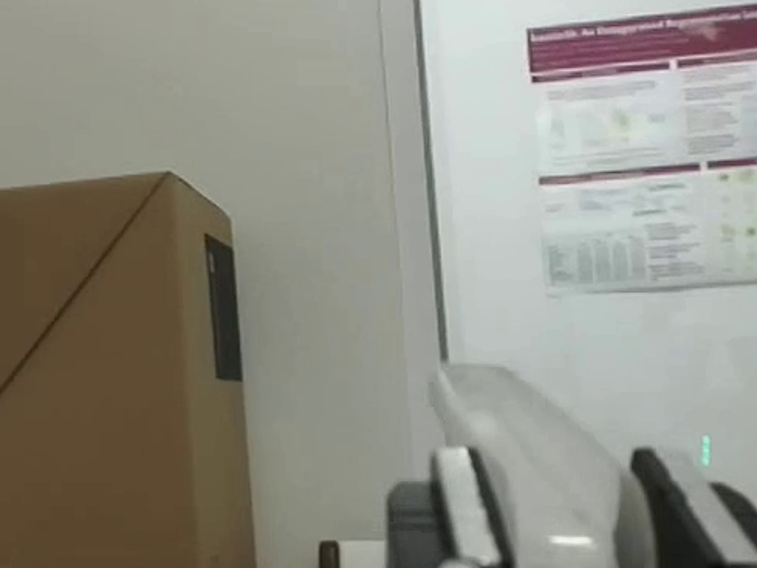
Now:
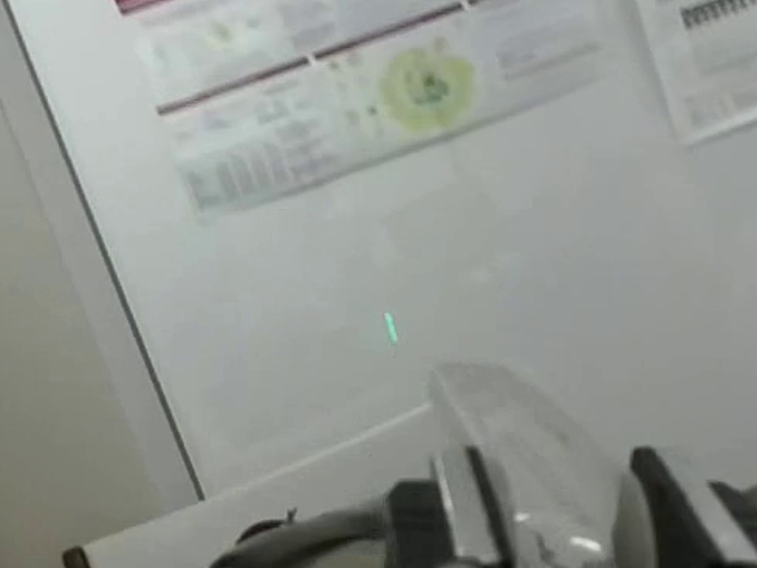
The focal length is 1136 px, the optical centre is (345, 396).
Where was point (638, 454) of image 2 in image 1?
on the gripper
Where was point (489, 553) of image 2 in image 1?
on the gripper
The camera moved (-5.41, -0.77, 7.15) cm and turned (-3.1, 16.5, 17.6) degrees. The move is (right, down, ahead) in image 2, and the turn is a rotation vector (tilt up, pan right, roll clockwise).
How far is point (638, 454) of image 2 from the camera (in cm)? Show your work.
In image 1: it moves with the camera, so can't triangulate
Estimated depth ≈ 17.0 cm
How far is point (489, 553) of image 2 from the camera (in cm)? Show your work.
In image 1: it moves with the camera, so can't triangulate
Estimated depth ≈ 13.5 cm
